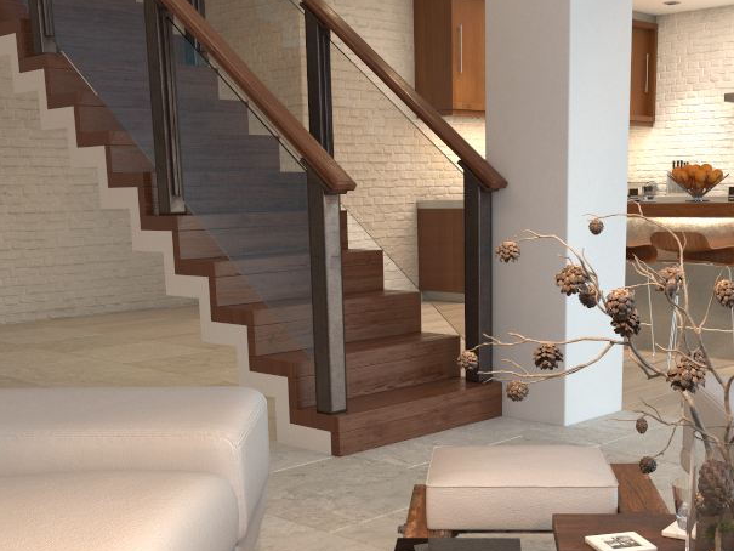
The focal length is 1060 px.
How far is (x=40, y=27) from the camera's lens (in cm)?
545

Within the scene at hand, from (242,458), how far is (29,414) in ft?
1.79

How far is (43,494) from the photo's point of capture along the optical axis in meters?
2.06

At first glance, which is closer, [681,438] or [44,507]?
[44,507]

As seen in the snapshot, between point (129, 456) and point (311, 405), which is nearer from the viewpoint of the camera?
point (129, 456)

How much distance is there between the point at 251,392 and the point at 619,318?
1.48m

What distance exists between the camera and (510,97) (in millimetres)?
4631

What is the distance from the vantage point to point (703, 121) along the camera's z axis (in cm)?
1149

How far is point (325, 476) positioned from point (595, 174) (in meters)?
1.78

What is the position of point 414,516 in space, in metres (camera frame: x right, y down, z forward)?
(0.10, 0.53, 2.29)

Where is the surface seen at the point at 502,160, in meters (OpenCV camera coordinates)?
(0.59, -0.49, 4.68)

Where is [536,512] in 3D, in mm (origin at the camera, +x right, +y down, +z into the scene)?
(354, 492, 2152)

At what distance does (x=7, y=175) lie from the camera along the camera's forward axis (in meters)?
8.95

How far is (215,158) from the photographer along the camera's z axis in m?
4.58

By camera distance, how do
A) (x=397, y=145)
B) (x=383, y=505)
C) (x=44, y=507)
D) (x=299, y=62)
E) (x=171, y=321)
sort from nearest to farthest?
(x=44, y=507), (x=383, y=505), (x=397, y=145), (x=299, y=62), (x=171, y=321)

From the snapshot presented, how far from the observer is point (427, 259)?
16.3 feet

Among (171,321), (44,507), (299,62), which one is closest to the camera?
(44,507)

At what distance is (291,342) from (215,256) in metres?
0.61

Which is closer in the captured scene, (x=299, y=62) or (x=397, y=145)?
(x=397, y=145)

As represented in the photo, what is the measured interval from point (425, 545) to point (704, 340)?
15.3 feet

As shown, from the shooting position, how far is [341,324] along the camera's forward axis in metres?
4.14

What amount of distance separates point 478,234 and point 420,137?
1.86 feet

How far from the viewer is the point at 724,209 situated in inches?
226
